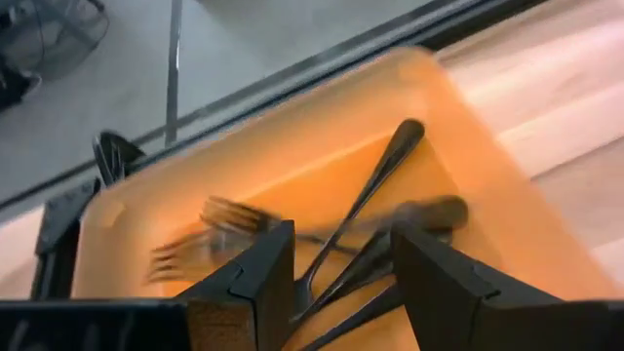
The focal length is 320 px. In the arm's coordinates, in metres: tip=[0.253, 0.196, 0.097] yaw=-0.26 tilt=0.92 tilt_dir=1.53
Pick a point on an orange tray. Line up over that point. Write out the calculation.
Orange tray: at (292, 146)
Spot straight below the gripper: (379, 292)
Error right in the picture: about -0.053 m
Error up in the picture: about 0.109 m
Picture right, in the arm's axes = (cos(yaw), sin(yaw)) = (cos(-0.26), sin(-0.26)) = (0.966, -0.257)
Picture up, in the arm's axes = (-sin(yaw), cos(yaw)) = (0.257, 0.966)
Move = error right * picture right + error up * picture up = -0.053 * (0.966, -0.257) + 0.109 * (0.257, 0.966) = (-0.023, 0.119) m
Target = tip + move = (0.253, 0.196) + (-0.023, 0.119) = (0.230, 0.315) m
Distance to move = sqrt((-0.023)^2 + 0.119^2) = 0.121 m
Lined up before the move (within 0.02 m)? 0.121 >= 0.02, so no
